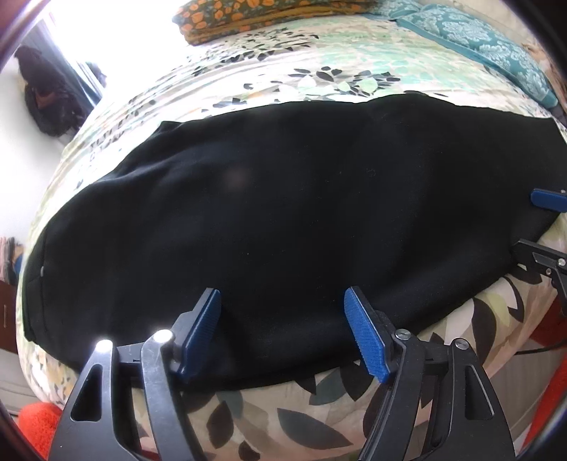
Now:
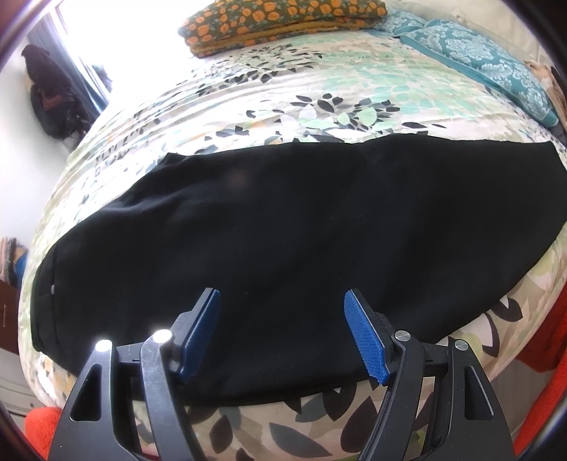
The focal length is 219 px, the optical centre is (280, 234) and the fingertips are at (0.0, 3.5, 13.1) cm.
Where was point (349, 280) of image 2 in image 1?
[360, 241]
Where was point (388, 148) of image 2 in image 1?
[394, 105]
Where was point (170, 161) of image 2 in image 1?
[164, 129]
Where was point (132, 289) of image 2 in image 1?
[120, 260]
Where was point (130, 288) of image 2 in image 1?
[119, 259]
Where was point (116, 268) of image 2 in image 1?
[104, 240]
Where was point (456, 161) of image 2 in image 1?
[462, 122]
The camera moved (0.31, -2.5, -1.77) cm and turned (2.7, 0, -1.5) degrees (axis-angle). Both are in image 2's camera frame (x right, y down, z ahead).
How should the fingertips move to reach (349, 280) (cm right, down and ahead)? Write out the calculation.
In image 1: (360, 241)
Lens distortion: too large to triangulate
Depth by eye ≈ 13.9 cm
Right of the camera ≈ 4.6 cm
Down from the camera ≈ 3.1 cm
From the fingertips = (right, down, depth) - fingertips = (4.6, 3.1, 13.9) - (0.0, 3.5, 13.1) = (4.6, -0.4, 0.8) cm
Is that point where the fingertips would close? maybe
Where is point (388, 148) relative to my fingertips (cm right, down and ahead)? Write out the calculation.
In image 1: (394, 105)
Lens distortion: too large to triangulate
Depth by eye ≈ 18.2 cm
Right of the camera ≈ 10.5 cm
Down from the camera ≈ -8.4 cm
From the fingertips = (right, down, depth) - fingertips = (10.5, -8.4, 18.2) - (0.0, 3.5, 13.1) = (10.5, -11.9, 5.1) cm
Is that point where the fingertips would close? no
